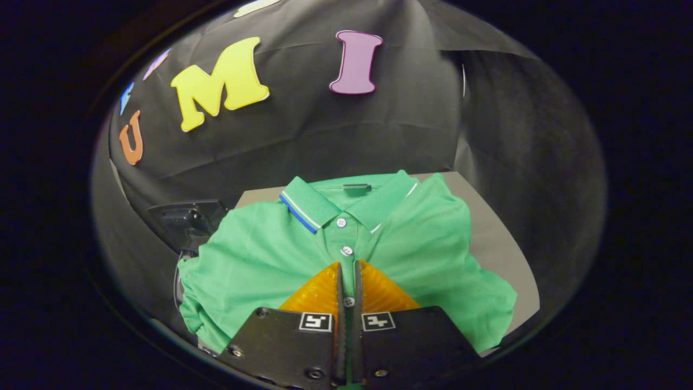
**Figure out the depth difference between the spot at pixel (x=411, y=141) and the closer spot at pixel (x=332, y=91)**
118 millimeters, approximately.

**Checking: how far is the spot at pixel (x=490, y=166) from my camera right now?**
Maybe 418 millimeters.

**Is the spot at pixel (x=284, y=174) further away from the camera than the spot at pixel (x=470, y=136)?**
yes

**What's the distance between the spot at pixel (x=284, y=174) and the spot at pixel (x=332, y=91)?**
Roughly 375 millimeters.

**Give me the depth of the spot at pixel (x=275, y=149).**
Close to 531 millimeters.

**Under 320 millimeters from the camera, the spot at pixel (x=355, y=114)?**
no

